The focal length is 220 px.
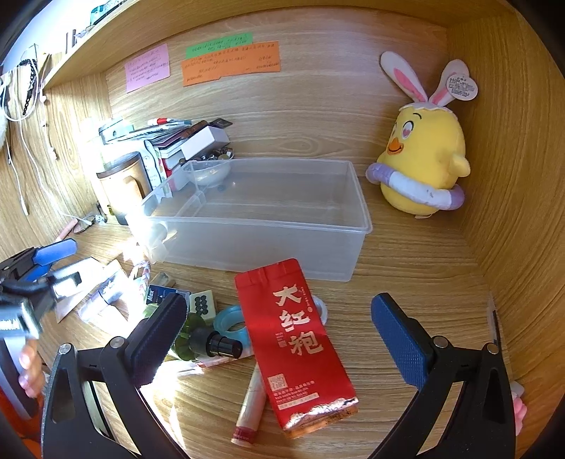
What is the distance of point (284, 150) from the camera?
0.411 meters

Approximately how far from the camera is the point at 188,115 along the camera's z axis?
0.395 metres

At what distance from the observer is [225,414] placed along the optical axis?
4.79 inches

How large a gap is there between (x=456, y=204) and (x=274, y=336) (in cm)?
26.8

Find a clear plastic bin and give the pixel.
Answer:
(331,247)

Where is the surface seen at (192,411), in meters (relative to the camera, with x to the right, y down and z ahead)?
(-0.069, 0.142, 0.121)

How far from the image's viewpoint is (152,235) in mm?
222

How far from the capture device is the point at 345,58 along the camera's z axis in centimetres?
27.3

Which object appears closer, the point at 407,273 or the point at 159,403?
the point at 159,403

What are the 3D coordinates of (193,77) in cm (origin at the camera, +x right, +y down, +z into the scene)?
(-17.5, -32.2, 33.7)

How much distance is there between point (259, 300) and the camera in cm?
16.0

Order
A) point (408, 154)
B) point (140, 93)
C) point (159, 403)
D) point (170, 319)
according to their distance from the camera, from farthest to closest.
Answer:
point (140, 93) > point (408, 154) > point (159, 403) > point (170, 319)

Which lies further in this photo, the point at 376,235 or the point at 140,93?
the point at 140,93

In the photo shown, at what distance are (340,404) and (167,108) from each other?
22.23 inches

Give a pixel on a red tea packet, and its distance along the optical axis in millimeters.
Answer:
(293,339), 142 millimeters

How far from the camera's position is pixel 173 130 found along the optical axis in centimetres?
33.7

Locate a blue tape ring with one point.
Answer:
(229, 325)

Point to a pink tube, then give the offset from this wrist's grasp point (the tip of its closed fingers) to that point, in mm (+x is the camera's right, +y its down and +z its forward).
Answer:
(253, 402), offset (-20, 84, -7)

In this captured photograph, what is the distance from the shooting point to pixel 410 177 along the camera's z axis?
24.0 centimetres

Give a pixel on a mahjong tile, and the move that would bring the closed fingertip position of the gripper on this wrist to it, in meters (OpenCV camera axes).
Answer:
[201, 302], offset (-0.075, 0.028, 0.062)

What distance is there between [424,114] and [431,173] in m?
0.086

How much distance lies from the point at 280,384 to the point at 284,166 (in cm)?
27.1

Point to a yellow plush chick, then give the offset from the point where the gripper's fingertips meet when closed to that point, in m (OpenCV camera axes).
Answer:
(423, 155), offset (0.185, -0.138, 0.093)
